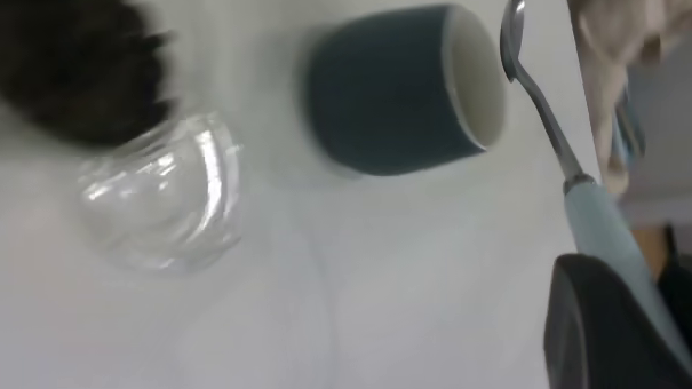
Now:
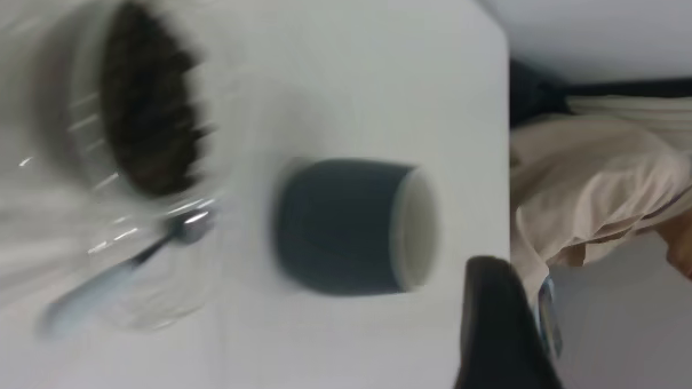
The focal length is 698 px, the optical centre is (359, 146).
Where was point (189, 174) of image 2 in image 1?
[160, 98]
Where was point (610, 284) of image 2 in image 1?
[690, 68]
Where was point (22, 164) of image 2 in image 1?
out of view
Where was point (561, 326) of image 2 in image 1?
[644, 124]
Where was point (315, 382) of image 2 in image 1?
[400, 267]
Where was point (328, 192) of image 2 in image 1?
[360, 63]
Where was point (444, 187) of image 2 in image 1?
[494, 15]
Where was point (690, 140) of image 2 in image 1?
out of view
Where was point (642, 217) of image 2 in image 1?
out of view
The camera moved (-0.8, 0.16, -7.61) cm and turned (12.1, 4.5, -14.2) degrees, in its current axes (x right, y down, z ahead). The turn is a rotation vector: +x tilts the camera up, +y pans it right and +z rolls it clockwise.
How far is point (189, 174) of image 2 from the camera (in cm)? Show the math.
Match in image 1: (160, 98)
Lens distortion: small
Corrected for the turn = (160, 98) rotated by (-12.1, -4.5, 14.2) degrees = (100, 189)
Disparity in x = 100 - 189 = -89 px
Pixels from centre = 100 - 359 = -259 px
Depth = (focal length * move right - pixels from centre * move ahead) / disparity = (698 * (-0.8) - (-259) * (-7.61)) / (-89) = (-558.4 - 1970.99) / (-89) = -2529.39 / (-89) = 28.4 cm
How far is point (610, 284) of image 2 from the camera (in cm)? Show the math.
Match in image 1: (690, 68)
Lens distortion: small
Corrected for the turn = (690, 68) rotated by (-12.1, -4.5, 14.2) degrees = (619, 290)
Disparity in x = 619 - 610 = 9 px, too small to triangulate
Estimated depth ~ 168.5 cm
